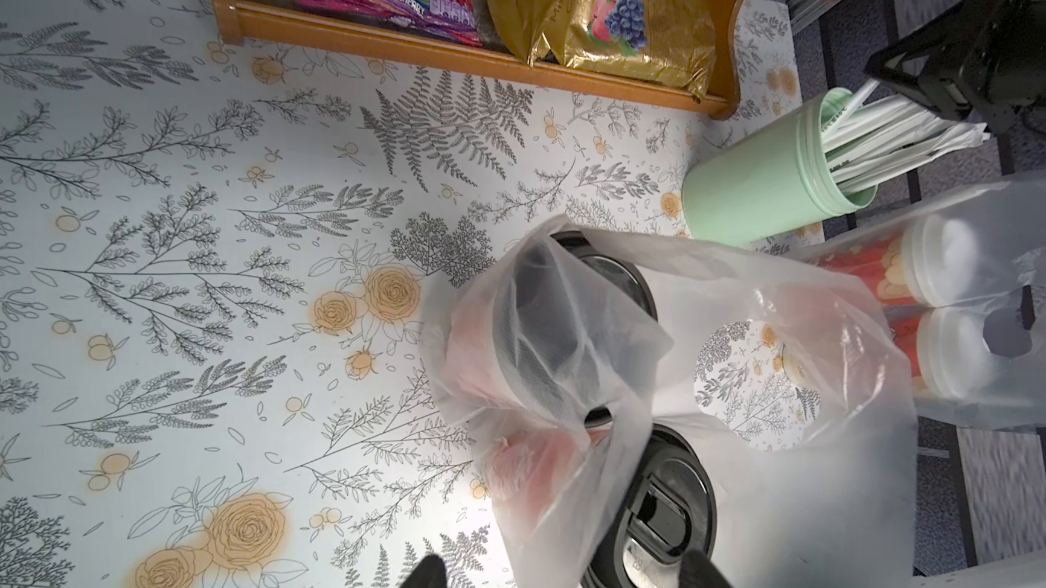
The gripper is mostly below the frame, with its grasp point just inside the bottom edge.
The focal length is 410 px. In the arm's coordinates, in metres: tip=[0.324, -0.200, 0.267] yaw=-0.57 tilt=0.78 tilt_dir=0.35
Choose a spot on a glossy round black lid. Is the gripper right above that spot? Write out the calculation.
Glossy round black lid: at (667, 518)
Where the gripper would land: (389, 451)
Gap right in the image ~ 0.098 m
Gap up in the image ~ -0.017 m
Image right, in the arm's axes = (cos(yaw), sin(yaw)) = (cos(-0.57), sin(-0.57)) = (0.842, -0.540)
Image up, in the arm's axes = (-sin(yaw), cos(yaw)) = (0.540, 0.842)
Move = gap right * image right + gap up * image up = 0.098 * (0.842, -0.540) + (-0.017) * (0.540, 0.842) = (0.073, -0.067) m
New position = tip + move = (0.324, -0.200) + (0.073, -0.067) = (0.397, -0.267) m
Distance to move = sqrt(0.073**2 + (-0.067)**2) = 0.099 m
Lined up (within 0.02 m)? 0.099 >= 0.02, so no
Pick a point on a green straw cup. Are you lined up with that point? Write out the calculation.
Green straw cup: at (763, 189)
Where the gripper would land: (389, 451)
Gap right in the image ~ 0.309 m
Gap up in the image ~ 0.222 m
Image right, in the arm's axes = (cos(yaw), sin(yaw)) = (cos(-0.57), sin(-0.57)) = (0.842, -0.540)
Image up, in the arm's axes = (-sin(yaw), cos(yaw)) = (0.540, 0.842)
Move = gap right * image right + gap up * image up = 0.309 * (0.842, -0.540) + 0.222 * (0.540, 0.842) = (0.380, 0.020) m
New position = tip + move = (0.324, -0.200) + (0.380, 0.020) = (0.704, -0.180) m
Distance to move = sqrt(0.380**2 + 0.020**2) = 0.381 m
Lined up (within 0.02 m)? 0.381 >= 0.02, so no
